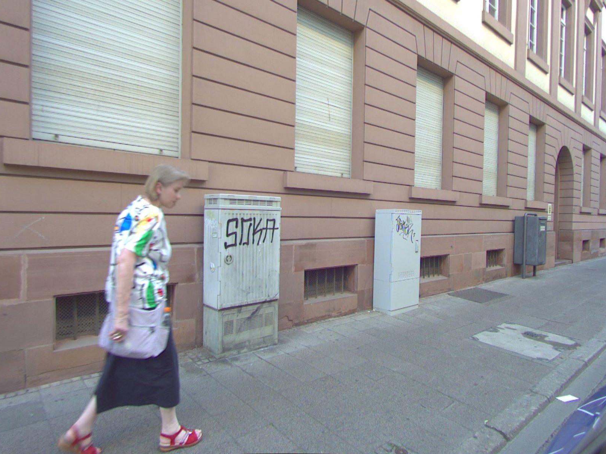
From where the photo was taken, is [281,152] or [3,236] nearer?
[3,236]

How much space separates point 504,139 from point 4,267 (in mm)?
9877

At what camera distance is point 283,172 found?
451cm

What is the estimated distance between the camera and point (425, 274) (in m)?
6.93

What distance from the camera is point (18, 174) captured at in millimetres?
2782

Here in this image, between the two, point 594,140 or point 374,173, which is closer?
point 374,173

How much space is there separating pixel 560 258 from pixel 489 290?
23.9 ft

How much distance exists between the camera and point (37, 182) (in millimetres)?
2847

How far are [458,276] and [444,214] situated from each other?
49.9 inches

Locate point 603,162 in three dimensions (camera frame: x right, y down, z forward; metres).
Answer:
(11.91, -2.48, 15.38)

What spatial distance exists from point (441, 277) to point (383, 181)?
2337mm

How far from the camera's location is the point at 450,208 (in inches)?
287

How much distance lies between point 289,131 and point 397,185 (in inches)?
90.9

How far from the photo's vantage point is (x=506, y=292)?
7.37 m

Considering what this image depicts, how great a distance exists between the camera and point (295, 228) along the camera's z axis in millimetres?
4667

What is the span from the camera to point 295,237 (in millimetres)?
4690

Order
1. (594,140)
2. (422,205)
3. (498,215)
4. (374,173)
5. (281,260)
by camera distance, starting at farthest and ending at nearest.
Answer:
(594,140)
(498,215)
(422,205)
(374,173)
(281,260)

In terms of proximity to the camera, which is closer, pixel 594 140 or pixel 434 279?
pixel 434 279

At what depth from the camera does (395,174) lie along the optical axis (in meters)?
6.04

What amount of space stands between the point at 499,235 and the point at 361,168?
486cm

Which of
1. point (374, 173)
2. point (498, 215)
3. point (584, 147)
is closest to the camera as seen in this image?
point (374, 173)

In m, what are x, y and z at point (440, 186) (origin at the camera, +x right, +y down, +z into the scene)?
(2.68, -0.76, 7.46)

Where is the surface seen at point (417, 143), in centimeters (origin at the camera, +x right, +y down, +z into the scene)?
(207, -146, 688)
